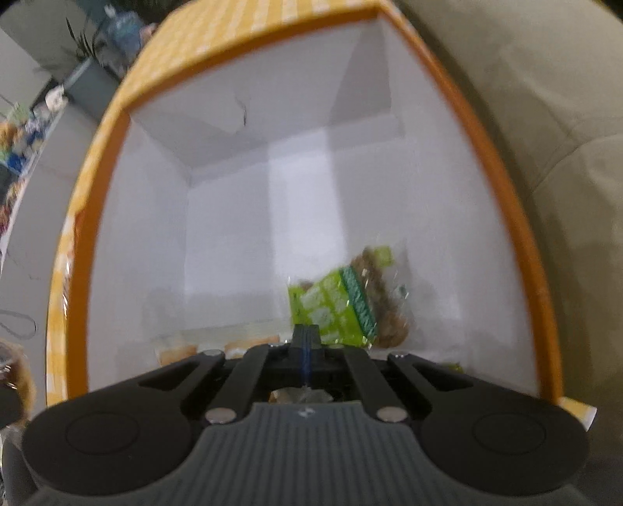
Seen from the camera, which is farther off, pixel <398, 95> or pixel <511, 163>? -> pixel <511, 163>
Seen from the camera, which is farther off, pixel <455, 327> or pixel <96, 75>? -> pixel <96, 75>
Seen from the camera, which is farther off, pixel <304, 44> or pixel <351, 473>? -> pixel <304, 44>
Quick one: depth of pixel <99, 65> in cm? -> About 103.1 centimeters.
